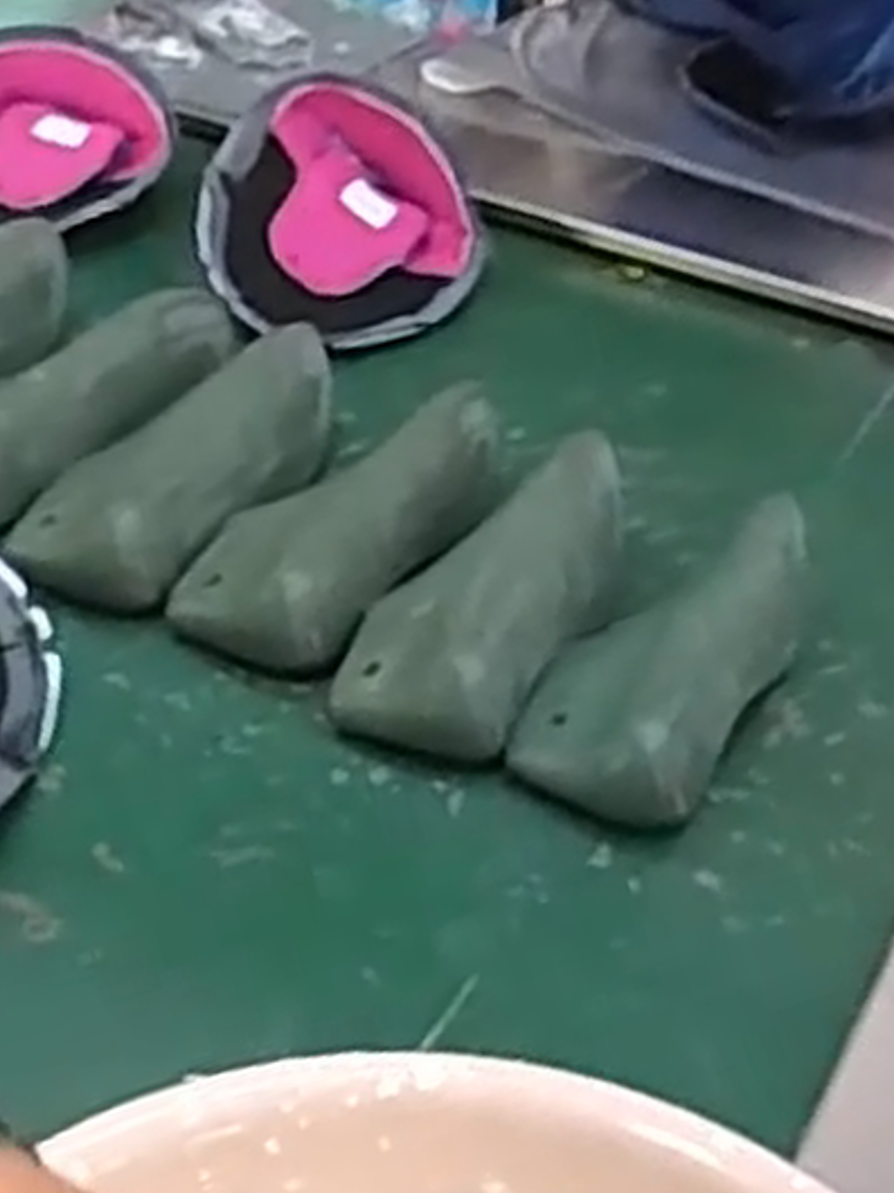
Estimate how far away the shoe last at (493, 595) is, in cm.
86.5
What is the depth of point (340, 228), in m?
1.097
